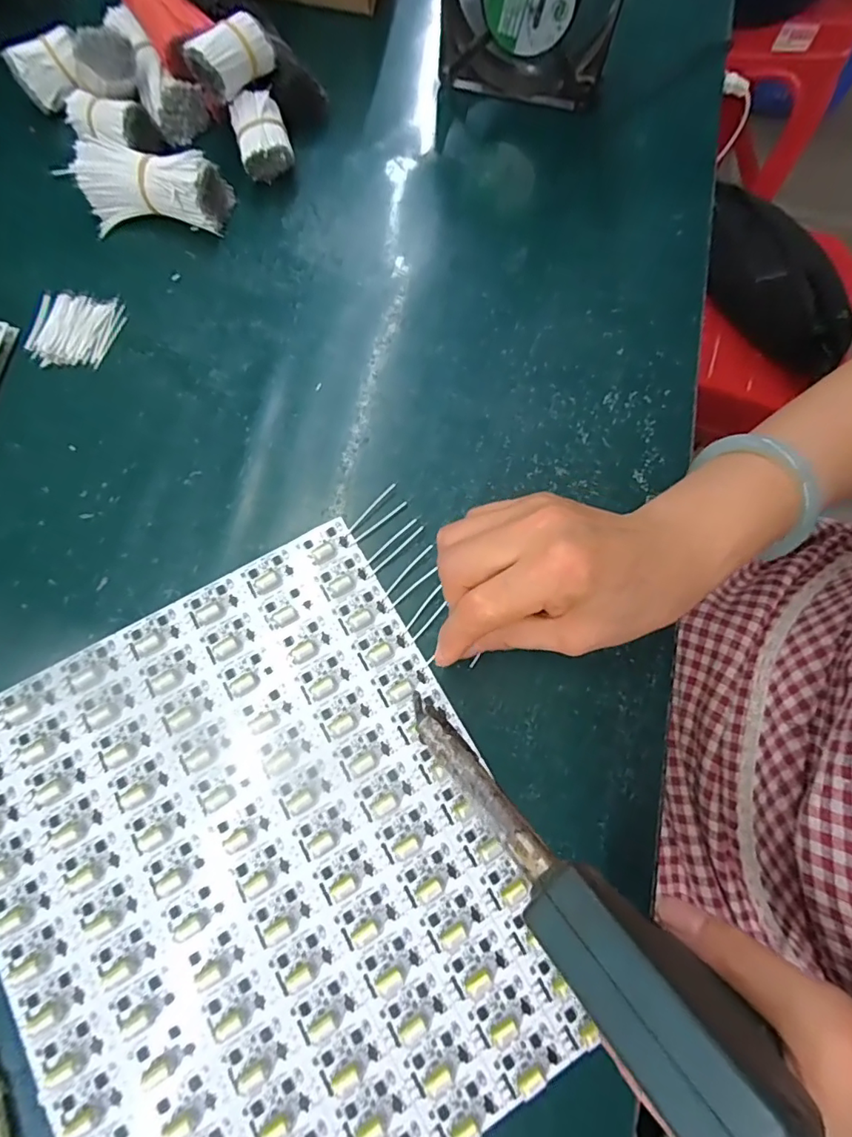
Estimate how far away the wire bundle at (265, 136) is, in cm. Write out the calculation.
Edges: (244, 90), (273, 180)
True size: about 6.6 cm
Apparent size = sqrt((273 - 244)^2 + (180 - 90)^2) = 95 px
Focal length: about 520 px
Distance = focal length * true size / apparent size = 520 * 6.6 / 95 = 36.1 cm
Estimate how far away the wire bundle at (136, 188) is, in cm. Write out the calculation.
Edges: (59, 175), (222, 175)
True size: about 10.9 cm
Apparent size = 222 - 59 = 163 px
Distance = focal length * true size / apparent size = 520 * 10.9 / 163 = 34.8 cm
